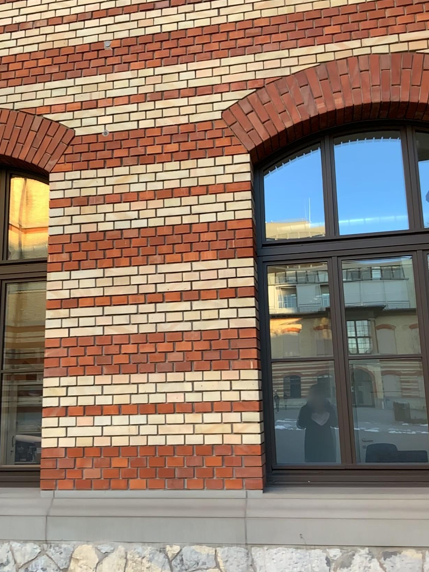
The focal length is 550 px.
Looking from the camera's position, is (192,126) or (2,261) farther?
(2,261)

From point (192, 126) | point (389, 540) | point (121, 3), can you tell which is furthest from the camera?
point (121, 3)

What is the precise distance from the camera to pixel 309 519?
11.1 feet

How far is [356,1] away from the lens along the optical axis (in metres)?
4.10

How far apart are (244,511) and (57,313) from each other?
1.92 metres

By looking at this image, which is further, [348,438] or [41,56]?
[41,56]

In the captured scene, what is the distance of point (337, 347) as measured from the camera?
3892mm

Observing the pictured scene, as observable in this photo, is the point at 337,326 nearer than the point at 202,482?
No

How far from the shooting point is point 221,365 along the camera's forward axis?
3.77 metres

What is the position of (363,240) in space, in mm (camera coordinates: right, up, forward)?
(1078, 325, 3982)

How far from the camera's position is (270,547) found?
3388mm

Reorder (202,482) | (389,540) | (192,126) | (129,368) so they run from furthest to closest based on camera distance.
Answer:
(192,126) > (129,368) > (202,482) > (389,540)

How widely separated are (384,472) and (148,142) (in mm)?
2886

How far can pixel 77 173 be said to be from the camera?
4263mm

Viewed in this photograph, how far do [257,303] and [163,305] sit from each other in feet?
2.18

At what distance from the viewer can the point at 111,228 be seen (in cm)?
412

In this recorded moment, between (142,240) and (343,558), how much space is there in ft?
8.11

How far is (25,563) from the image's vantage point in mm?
3662

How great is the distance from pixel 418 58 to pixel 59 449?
12.2 ft

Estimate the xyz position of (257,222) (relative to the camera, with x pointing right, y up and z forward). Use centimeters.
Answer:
(31, 47, 406)

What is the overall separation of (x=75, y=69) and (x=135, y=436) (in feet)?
9.52

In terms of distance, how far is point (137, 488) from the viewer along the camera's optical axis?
12.2ft

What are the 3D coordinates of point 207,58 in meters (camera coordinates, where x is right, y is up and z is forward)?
(-0.05, 1.74, 4.24)
